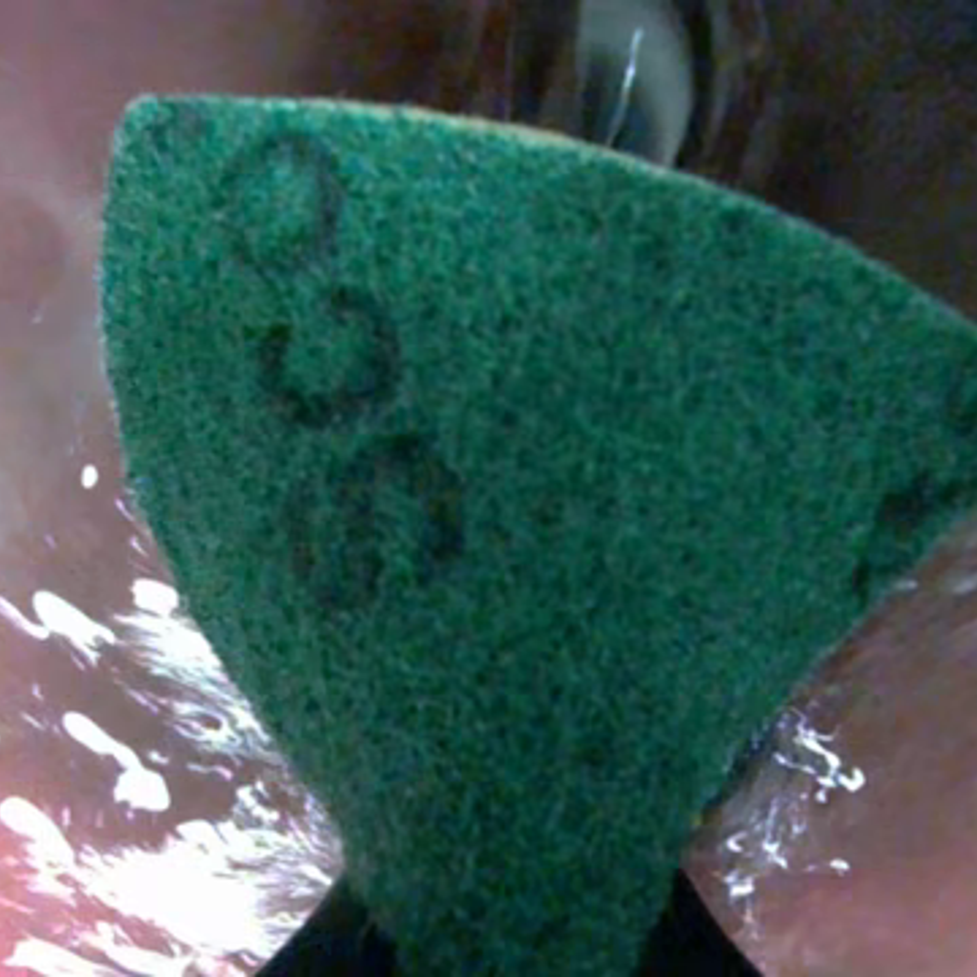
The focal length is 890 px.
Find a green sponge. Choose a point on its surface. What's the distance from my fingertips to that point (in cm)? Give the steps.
Where the fingertips would meet: pixel (503, 802), depth ≈ 9.5 cm
Green sponge: pixel (563, 432), depth ≈ 5.6 cm
Ahead = object depth - fingertip depth = 5.6 - 9.5 = -3.9 cm
Right of the fingertips ≈ 0.4 cm
Down from the fingertips ≈ -3.7 cm
Distance = √(ahead² + right² + down²) = √((-3.9)² + 0.4² + (-3.7)²) = 5.4 cm
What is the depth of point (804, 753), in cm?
9.5
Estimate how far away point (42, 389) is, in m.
0.083
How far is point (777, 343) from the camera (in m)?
0.056
